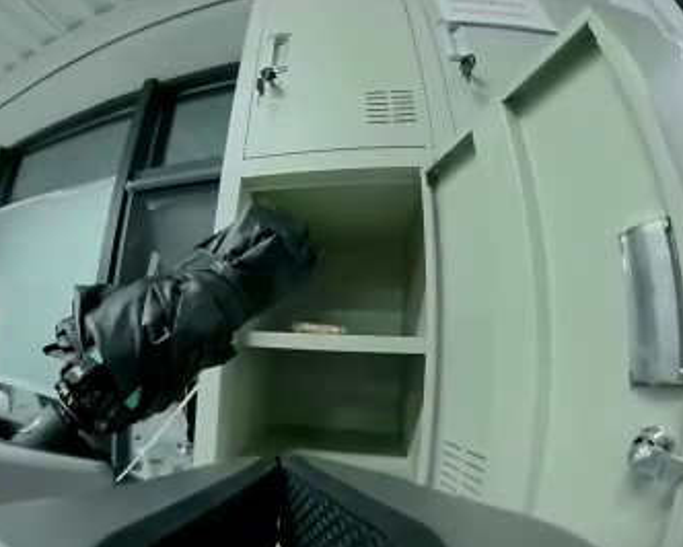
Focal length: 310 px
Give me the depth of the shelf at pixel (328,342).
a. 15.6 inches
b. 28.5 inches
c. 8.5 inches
a

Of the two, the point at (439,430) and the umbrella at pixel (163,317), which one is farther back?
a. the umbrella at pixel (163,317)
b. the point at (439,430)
b

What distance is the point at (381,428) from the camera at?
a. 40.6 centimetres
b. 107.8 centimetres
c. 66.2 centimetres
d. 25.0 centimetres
c

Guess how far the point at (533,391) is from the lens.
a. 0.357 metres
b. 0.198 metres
b

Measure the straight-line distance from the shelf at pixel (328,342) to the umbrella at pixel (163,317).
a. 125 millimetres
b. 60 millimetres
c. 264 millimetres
c

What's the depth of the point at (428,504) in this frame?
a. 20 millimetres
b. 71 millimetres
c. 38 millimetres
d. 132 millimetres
b

